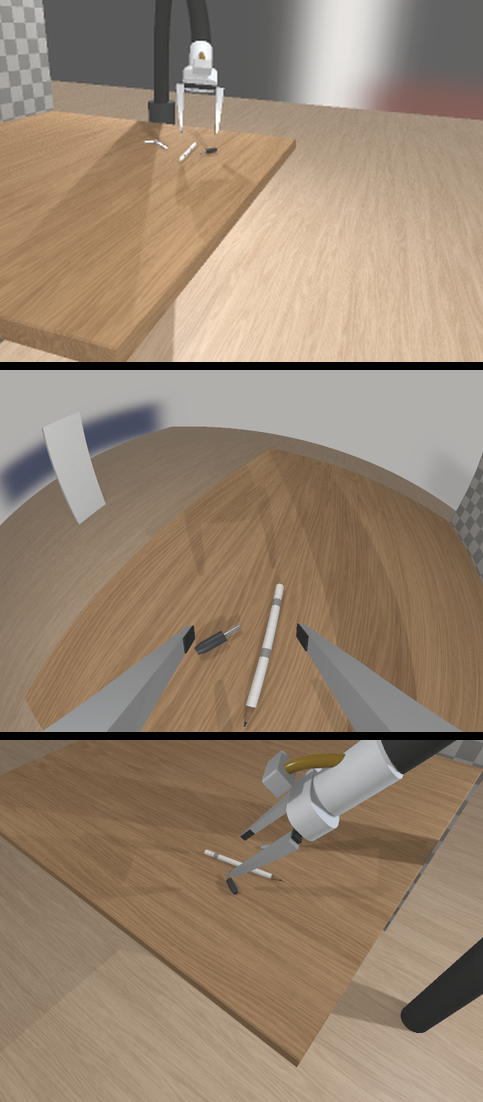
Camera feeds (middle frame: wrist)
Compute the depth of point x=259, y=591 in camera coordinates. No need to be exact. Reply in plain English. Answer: Point x=259, y=591 lies at roughly 20 centimetres from the camera.
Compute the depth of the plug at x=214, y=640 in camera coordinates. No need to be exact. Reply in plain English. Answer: The plug at x=214, y=640 lies at roughly 15 centimetres from the camera.
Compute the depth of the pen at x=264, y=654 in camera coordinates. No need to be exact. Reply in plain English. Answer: The pen at x=264, y=654 lies at roughly 14 centimetres from the camera.
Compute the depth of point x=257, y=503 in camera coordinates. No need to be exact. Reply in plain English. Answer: Point x=257, y=503 lies at roughly 32 centimetres from the camera.
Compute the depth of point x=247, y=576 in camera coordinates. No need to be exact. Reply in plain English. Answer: Point x=247, y=576 lies at roughly 21 centimetres from the camera.
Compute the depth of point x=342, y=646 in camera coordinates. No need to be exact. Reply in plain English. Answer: Point x=342, y=646 lies at roughly 15 centimetres from the camera.
